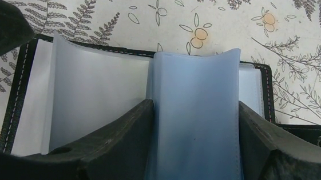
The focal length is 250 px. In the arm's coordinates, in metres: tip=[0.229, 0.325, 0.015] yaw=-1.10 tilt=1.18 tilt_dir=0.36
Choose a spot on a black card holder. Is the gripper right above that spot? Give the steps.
Black card holder: at (94, 91)
Where the gripper would land: (190, 106)
Offset right in the image ≈ -0.057 m
Offset up in the image ≈ 0.008 m
Image right, in the arm's axes = (cos(yaw), sin(yaw)) = (cos(-1.10), sin(-1.10)) = (0.454, -0.891)
Image up, in the arm's axes = (-sin(yaw), cos(yaw)) = (0.891, 0.454)
Move = offset right × image right + offset up × image up = -0.057 × (0.454, -0.891) + 0.008 × (0.891, 0.454) = (-0.019, 0.054) m
Goal = tip + move = (0.229, 0.325) + (-0.019, 0.054) = (0.210, 0.379) m
Length of the move = √((-0.019)² + 0.054²) = 0.057 m
Lined up (within 0.02 m)? 0.057 ≥ 0.02, so no
